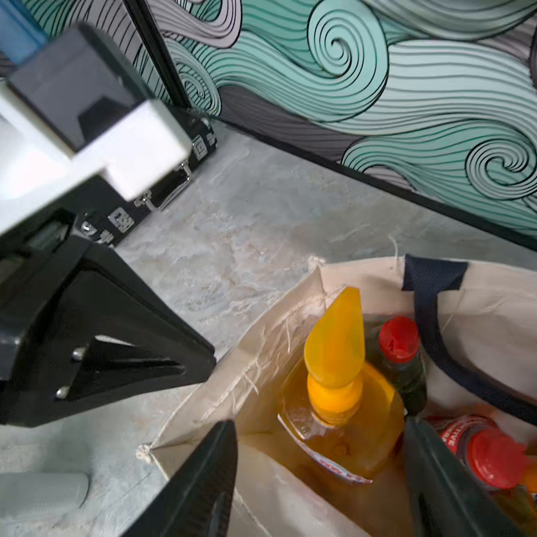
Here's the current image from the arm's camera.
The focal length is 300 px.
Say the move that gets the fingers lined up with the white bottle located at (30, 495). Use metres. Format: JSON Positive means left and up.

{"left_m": 0.290, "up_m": -0.242}

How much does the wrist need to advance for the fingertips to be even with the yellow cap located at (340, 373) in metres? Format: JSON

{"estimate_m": 0.058}

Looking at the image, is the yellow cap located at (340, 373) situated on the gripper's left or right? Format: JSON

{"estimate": "right"}

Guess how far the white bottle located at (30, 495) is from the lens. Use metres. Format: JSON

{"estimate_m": 0.305}

